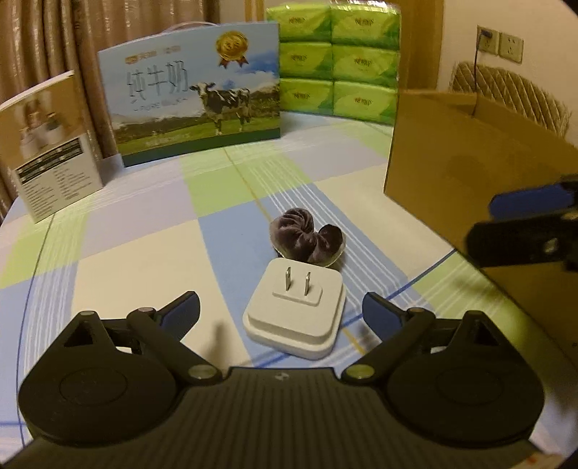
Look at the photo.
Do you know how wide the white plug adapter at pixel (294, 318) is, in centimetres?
6.1 cm
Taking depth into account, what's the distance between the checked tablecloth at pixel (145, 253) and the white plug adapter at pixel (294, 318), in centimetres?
16.5 cm
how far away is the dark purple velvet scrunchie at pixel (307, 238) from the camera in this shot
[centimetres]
19.7 cm
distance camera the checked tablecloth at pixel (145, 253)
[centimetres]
23.7 cm
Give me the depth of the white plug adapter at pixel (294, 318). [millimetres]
158 mm
